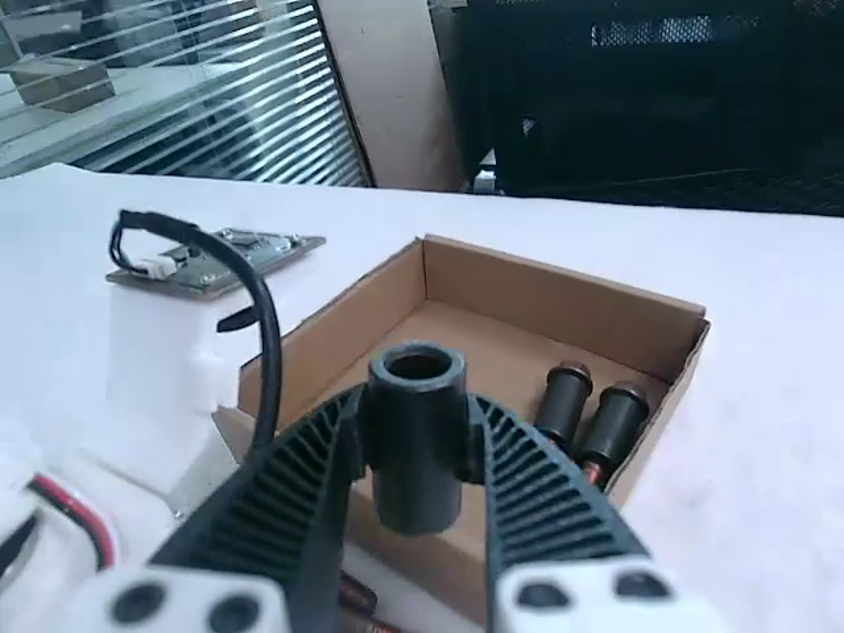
Any idea how wide the dark sleeve is in mm?
23 mm

I'm curious how long the dark sleeve is. [mm]
41 mm

In this picture, how far from the camera is the dark sleeve in mm?
117 mm

